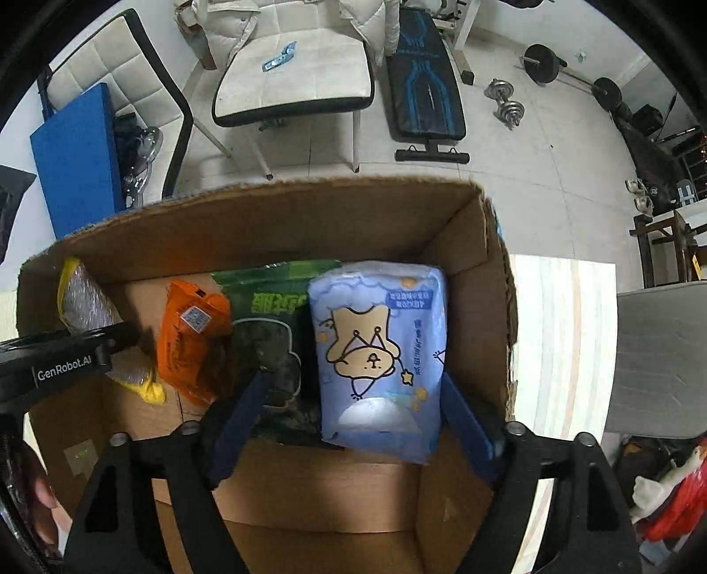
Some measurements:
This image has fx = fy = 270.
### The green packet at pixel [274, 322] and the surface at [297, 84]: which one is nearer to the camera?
I'd say the green packet at pixel [274, 322].

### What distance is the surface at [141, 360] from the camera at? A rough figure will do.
The surface at [141, 360] sits about 18 centimeters away.

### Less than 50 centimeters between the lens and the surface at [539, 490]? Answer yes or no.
Yes

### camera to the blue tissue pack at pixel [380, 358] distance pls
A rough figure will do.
Close to 13 centimeters.

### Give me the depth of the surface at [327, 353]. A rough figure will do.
About 14 centimeters from the camera.

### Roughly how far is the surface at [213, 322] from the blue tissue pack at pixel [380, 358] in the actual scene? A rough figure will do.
Best guess: 12 centimeters.

